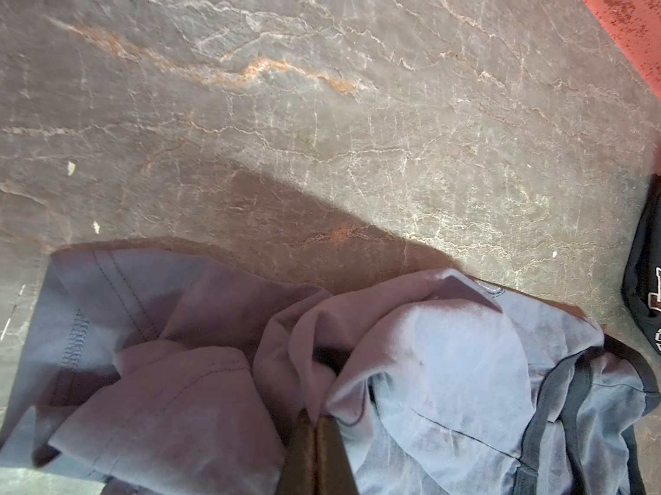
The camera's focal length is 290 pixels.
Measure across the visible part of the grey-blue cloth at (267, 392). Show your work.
Physical size ~ 41.2 cm
Edge pixels: (16, 376), (561, 412)
Apparent size = sqrt((561 - 16)**2 + (412 - 376)**2) = 546 px
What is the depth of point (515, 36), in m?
0.291
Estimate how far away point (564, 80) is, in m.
0.328
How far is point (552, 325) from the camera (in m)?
0.290
